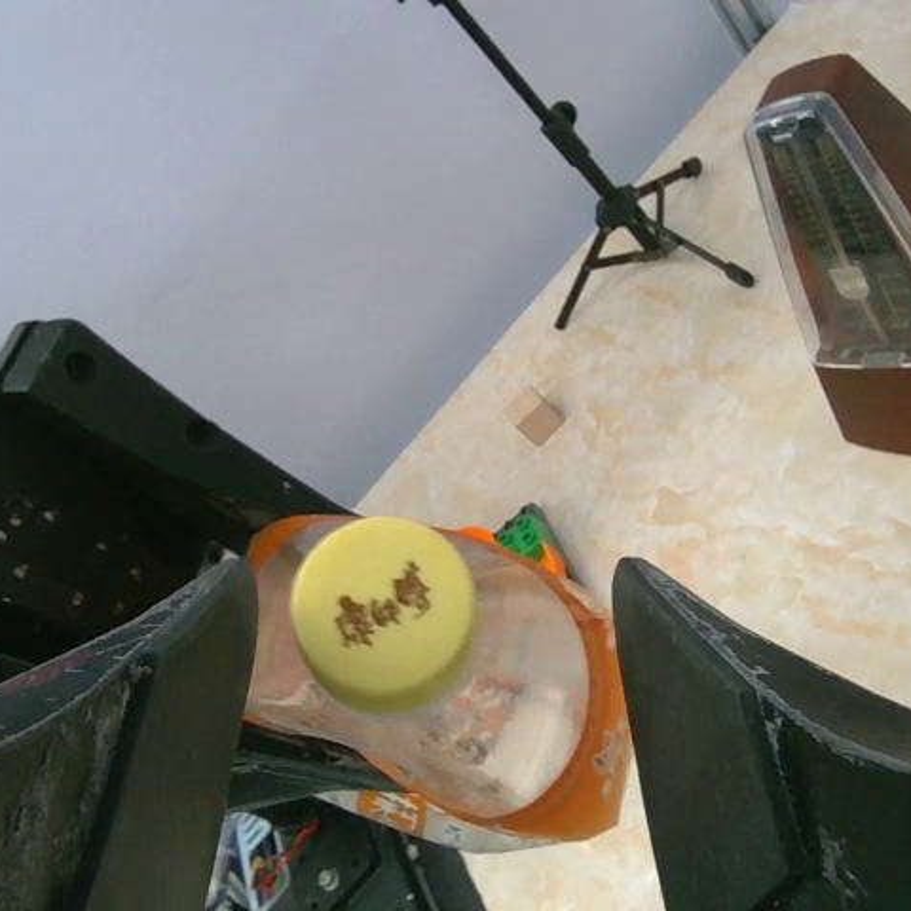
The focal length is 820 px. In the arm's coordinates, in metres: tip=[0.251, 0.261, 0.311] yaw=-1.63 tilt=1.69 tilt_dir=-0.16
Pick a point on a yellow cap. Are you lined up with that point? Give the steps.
Yellow cap: pixel (382, 596)
Spot straight below the gripper: (558, 671)
Gap right in the picture ≈ 0.003 m
Gap up in the picture ≈ -0.018 m, after correcting for the viewing angle (in raw pixels, the point is above the landing spot)
Picture right, in the arm's axes = (cos(yaw), sin(yaw)) = (cos(-1.63), sin(-1.63)) = (-0.059, -0.998)
Picture up, in the arm's axes = (-sin(yaw), cos(yaw)) = (0.998, -0.059)
Move = gap right × picture right + gap up × picture up = 0.003 × (-0.059, -0.998) + (-0.018) × (0.998, -0.059) = (-0.018, -0.002) m
New position = tip + move = (0.251, 0.261) + (-0.018, -0.002) = (0.233, 0.259) m
Distance to move = √((-0.018)² + (-0.002)²) = 0.018 m
Lined up (within 0.02 m)? 0.018 < 0.02, so yes
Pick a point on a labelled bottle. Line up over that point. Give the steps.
Labelled bottle: pixel (437, 663)
Spot straight below the gripper: (558, 671)
Gap right in the picture ≈ 0.005 m, after correcting for the viewing angle (in raw pixels, the point is left of the landing spot)
Gap up in the picture ≈ -0.025 m
Picture right, in the arm's axes = (cos(yaw), sin(yaw)) = (cos(-1.63), sin(-1.63)) = (-0.059, -0.998)
Picture up, in the arm's axes = (-sin(yaw), cos(yaw)) = (0.998, -0.059)
Move = gap right × picture right + gap up × picture up = 0.005 × (-0.059, -0.998) + (-0.025) × (0.998, -0.059) = (-0.025, -0.004) m
New position = tip + move = (0.251, 0.261) + (-0.025, -0.004) = (0.226, 0.257) m
Distance to move = √((-0.025)² + (-0.004)²) = 0.025 m
Already lined up (within 0.02 m)? 0.025 ≥ 0.02, so no
